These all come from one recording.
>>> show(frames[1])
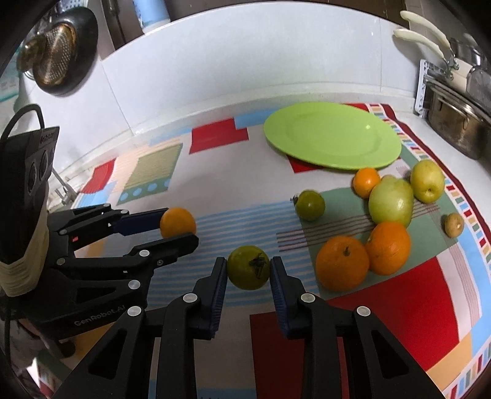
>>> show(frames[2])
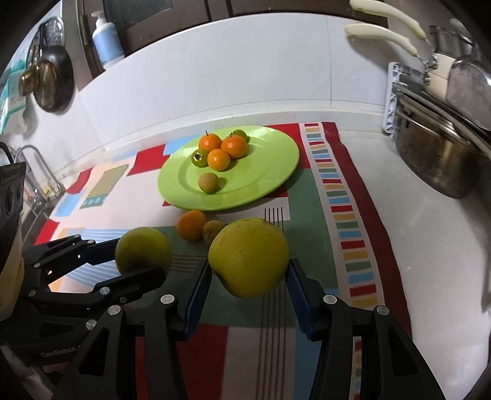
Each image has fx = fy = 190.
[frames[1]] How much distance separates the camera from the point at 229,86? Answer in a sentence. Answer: That's 0.310 m.
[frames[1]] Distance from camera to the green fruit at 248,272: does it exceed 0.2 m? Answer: No.
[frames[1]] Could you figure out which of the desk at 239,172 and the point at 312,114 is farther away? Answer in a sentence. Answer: The point at 312,114 lies farther out.
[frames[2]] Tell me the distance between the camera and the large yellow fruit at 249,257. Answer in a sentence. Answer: I'd say 0.096 m.
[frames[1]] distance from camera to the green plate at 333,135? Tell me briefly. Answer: 0.257 m.
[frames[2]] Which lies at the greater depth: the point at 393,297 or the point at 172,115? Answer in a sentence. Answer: That would be the point at 172,115.
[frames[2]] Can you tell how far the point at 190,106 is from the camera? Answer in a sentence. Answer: It's roughly 0.339 m from the lens.
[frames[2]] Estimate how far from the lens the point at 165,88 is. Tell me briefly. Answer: Roughly 0.303 m.
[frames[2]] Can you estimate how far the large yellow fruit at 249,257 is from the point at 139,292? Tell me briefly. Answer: Roughly 0.078 m.
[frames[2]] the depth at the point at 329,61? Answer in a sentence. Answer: That's 0.246 m.
